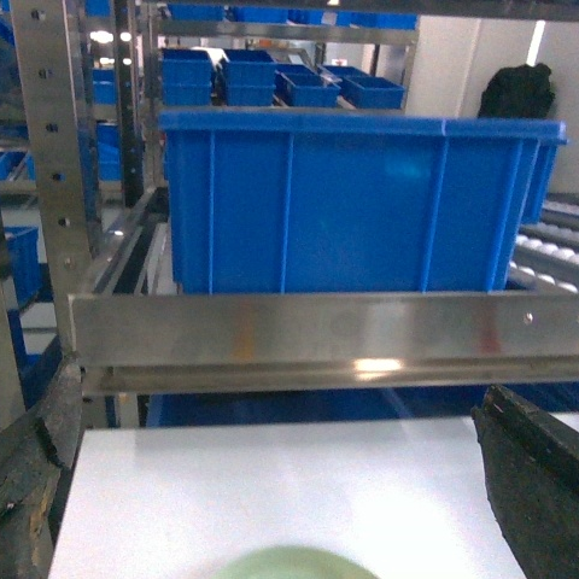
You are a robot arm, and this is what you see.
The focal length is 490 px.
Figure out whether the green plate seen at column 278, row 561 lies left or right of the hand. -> Hmm, right.
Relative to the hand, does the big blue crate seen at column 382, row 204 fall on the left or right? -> My answer: right.
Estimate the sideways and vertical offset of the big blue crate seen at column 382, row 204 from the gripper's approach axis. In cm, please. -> Move 12.7cm to the right and 7.4cm down.
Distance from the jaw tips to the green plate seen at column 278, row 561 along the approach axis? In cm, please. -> About 15.0cm.
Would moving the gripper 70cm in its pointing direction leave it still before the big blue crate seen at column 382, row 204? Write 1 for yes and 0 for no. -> 0
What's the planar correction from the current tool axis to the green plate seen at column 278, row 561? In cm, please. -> Move 3.0cm to the right and 30.7cm down.
